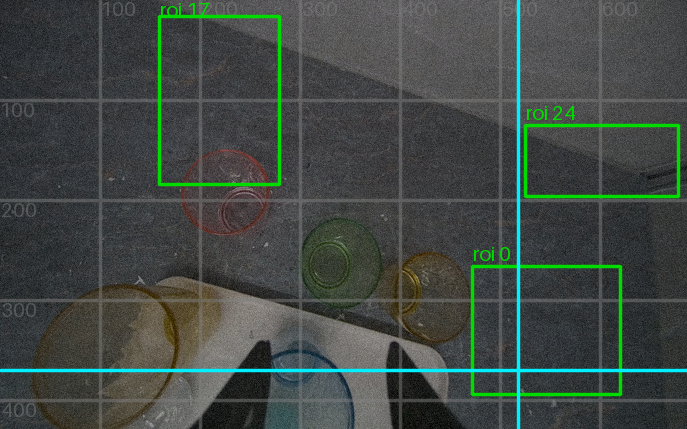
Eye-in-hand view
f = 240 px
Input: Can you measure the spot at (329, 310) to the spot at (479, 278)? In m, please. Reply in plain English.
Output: Just about 0.227 m.
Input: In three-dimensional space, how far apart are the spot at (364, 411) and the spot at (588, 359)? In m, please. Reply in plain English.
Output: Somewhere around 0.341 m.
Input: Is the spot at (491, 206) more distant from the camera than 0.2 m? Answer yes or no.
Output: Yes.
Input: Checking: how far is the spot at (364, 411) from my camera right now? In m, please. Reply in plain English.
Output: That's 0.296 m.
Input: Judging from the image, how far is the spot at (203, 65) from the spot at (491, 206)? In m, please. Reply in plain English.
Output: Somewhere around 0.487 m.
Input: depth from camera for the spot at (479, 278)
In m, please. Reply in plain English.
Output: Roughly 0.355 m from the viewpoint.
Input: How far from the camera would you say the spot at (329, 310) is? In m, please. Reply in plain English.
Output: Looks like 0.316 m.
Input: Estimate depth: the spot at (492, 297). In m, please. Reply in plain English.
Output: That's 0.351 m.
